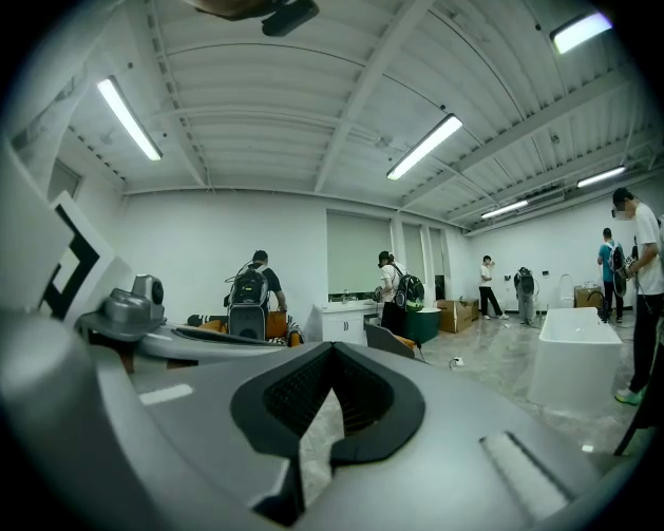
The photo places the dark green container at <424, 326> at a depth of 2.4 meters.
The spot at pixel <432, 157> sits 1.6 meters from the camera.
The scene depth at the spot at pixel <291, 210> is 2.6 meters.
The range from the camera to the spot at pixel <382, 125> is 1.4 meters.
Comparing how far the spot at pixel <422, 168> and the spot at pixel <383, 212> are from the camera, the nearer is the spot at pixel <422, 168>.
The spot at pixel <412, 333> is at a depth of 2.3 meters.
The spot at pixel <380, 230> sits 3.2 meters from the camera.
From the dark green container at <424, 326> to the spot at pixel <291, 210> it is 3.0 meters.
